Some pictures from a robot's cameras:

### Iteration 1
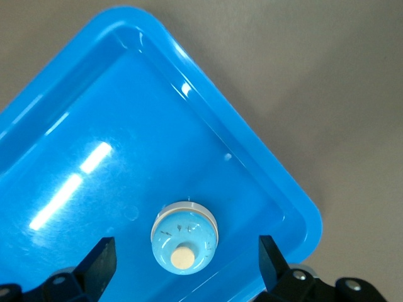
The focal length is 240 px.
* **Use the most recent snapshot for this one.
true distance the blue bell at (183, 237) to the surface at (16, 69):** 209 mm
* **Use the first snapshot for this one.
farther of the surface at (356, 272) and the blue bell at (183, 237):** the surface at (356, 272)

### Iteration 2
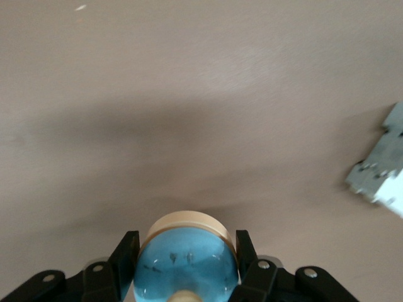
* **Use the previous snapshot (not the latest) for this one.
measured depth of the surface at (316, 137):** 231 mm
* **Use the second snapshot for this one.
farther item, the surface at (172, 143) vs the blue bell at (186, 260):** the surface at (172, 143)
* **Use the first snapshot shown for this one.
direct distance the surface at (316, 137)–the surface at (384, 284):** 185 mm
